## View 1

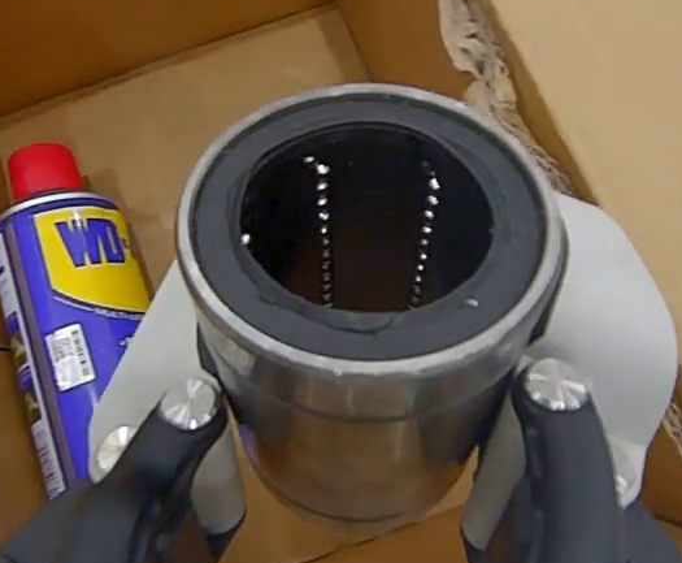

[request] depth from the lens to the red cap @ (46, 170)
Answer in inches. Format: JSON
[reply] {"answer_in": 11.7}
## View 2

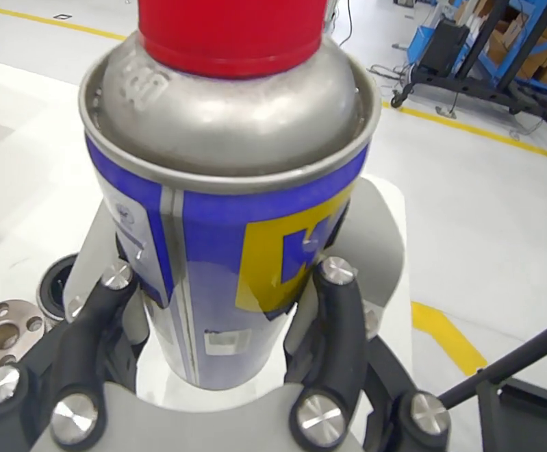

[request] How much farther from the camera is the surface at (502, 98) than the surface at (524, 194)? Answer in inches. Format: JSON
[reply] {"answer_in": 16.8}
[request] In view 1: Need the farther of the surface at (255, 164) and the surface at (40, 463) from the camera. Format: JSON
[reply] {"answer": "surface at (40, 463)"}
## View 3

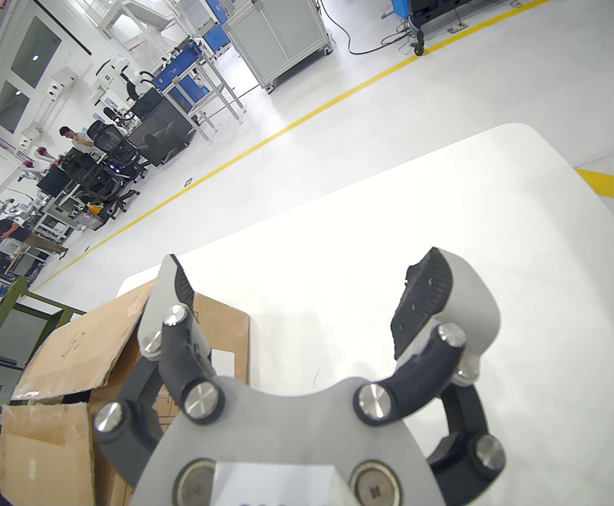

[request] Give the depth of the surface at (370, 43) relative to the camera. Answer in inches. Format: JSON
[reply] {"answer_in": 81.2}
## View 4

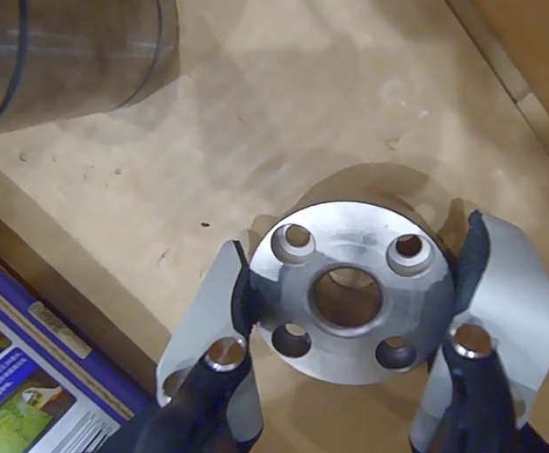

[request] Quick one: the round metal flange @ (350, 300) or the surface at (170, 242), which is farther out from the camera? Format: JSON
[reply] {"answer": "surface at (170, 242)"}
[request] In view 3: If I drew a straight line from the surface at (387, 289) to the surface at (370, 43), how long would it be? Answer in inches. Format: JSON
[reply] {"answer_in": 108.1}
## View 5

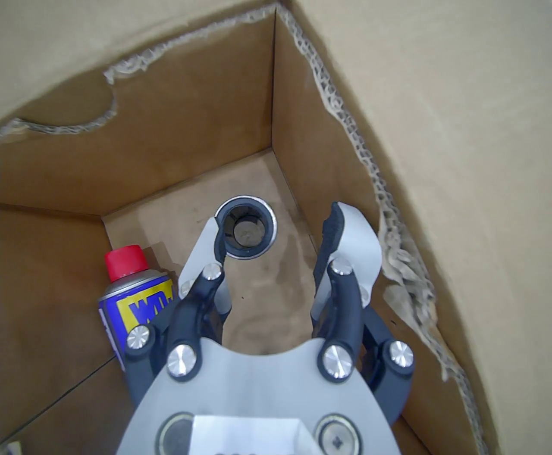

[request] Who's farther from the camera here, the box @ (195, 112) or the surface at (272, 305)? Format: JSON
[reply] {"answer": "surface at (272, 305)"}
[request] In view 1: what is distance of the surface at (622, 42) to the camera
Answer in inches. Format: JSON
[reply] {"answer_in": 7.2}
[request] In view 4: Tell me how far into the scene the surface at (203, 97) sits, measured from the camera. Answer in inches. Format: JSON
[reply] {"answer_in": 5.0}
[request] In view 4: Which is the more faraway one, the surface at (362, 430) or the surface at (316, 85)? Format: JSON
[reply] {"answer": "surface at (362, 430)"}
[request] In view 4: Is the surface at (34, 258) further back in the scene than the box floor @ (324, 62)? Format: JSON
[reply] {"answer": true}
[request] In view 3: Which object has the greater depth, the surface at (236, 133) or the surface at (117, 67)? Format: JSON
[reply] {"answer": "surface at (117, 67)"}
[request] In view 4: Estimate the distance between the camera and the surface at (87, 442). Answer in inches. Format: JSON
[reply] {"answer_in": 5.1}
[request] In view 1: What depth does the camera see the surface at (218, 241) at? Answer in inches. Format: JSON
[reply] {"answer_in": 3.4}
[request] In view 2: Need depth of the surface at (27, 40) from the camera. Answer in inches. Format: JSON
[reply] {"answer_in": 69.8}
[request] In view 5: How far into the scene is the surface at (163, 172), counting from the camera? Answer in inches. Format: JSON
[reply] {"answer_in": 7.8}
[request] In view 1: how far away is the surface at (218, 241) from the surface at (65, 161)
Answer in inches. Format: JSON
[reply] {"answer_in": 10.1}
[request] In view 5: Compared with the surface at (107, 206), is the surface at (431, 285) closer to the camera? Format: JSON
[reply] {"answer": true}
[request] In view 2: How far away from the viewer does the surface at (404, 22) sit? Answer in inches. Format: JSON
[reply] {"answer_in": 141.4}
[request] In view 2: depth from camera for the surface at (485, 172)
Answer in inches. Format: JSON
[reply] {"answer_in": 70.2}
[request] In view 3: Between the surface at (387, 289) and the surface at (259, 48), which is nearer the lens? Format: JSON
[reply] {"answer": "surface at (387, 289)"}
